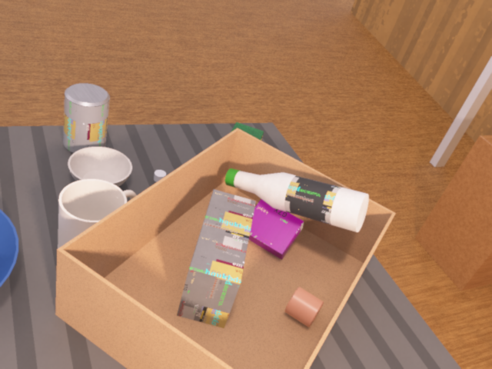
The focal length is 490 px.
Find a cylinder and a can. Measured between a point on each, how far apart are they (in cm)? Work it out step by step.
Cylinder: at (304, 307), depth: about 68.6 cm
Can: at (85, 117), depth: about 83.2 cm
Gap across the image: about 45.2 cm
Depth gap = 83.2 - 68.6 = 14.6 cm
Straight-line distance = sqrt(gap across the image^2 + depth gap^2) = sqrt(45.2^2 + 14.6^2) = 47.5 cm
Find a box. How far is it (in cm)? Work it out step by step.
Position in the image: (274, 229)
Edges: (260, 247), (282, 211)
Apparent span = sqrt((282 - 260)^2 + (247 - 211)^2) = 42 px
Actual span: about 6.9 cm
Depth = focal length * actual span / apparent span = 490 * 6.9 / 42 = 80.5 cm
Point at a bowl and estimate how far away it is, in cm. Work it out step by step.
Position in the image: (100, 165)
Edges: (69, 161), (131, 169)
Apparent span = sqrt((131 - 69)^2 + (169 - 161)^2) = 63 px
Actual span: about 10.2 cm
Depth = focal length * actual span / apparent span = 490 * 10.2 / 63 = 79.3 cm
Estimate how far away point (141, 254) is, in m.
0.734
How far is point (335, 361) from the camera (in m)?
0.675
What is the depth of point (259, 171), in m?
0.868
